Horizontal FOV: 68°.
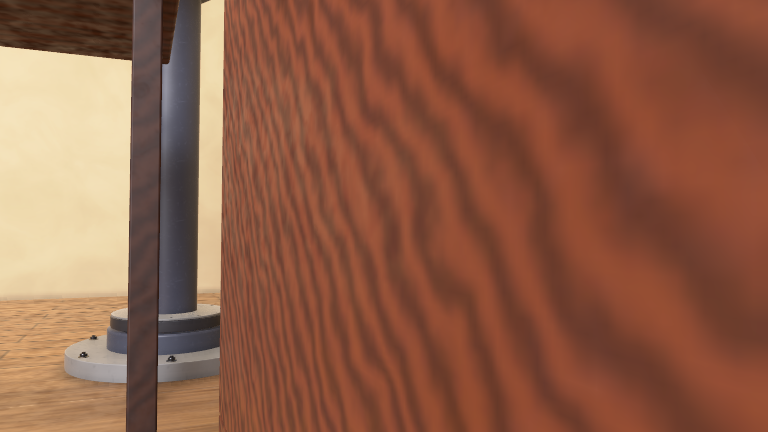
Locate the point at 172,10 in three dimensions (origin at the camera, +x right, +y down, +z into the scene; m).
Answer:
(-0.374, -0.363, 1.011)

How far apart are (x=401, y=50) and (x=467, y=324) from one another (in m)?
0.153

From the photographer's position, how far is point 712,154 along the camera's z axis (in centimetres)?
13.9

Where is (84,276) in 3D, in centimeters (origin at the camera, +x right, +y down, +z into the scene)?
(-160.2, 32.4, 306.1)

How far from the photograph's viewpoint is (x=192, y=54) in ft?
5.450

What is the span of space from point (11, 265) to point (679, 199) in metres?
3.430

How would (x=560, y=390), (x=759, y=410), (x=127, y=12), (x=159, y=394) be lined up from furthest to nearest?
(x=159, y=394)
(x=127, y=12)
(x=560, y=390)
(x=759, y=410)

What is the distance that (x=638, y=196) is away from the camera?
16.0 centimetres

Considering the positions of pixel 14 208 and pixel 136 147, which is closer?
pixel 136 147

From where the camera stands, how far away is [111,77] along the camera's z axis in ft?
10.255

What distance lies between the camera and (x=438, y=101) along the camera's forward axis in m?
0.269

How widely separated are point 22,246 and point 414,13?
326.7 cm

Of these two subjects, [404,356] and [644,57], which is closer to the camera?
[644,57]

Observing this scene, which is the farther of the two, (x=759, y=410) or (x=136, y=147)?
(x=136, y=147)

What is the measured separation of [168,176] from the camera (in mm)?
1616

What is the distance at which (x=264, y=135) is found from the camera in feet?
2.160

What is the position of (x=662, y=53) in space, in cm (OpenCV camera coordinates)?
(7.4, -4.3, 15.3)

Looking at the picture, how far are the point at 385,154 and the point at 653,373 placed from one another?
203 mm

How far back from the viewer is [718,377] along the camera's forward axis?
137mm

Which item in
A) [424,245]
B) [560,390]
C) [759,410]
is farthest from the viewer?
[424,245]

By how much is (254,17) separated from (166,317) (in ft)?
3.500

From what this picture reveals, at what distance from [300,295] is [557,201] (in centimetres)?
34.2

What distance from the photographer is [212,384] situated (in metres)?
1.406
